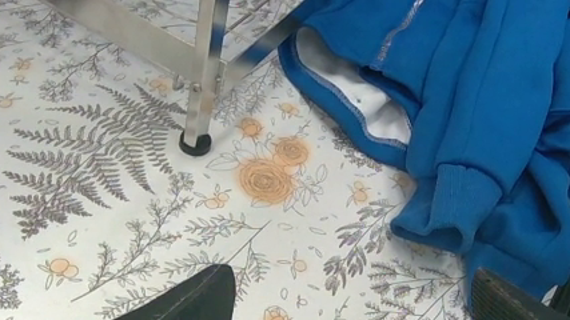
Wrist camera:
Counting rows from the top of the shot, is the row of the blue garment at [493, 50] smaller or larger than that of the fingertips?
The row number is smaller for the blue garment at [493, 50].

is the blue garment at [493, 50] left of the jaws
no

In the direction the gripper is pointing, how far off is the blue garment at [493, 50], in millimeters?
330 millimeters more.

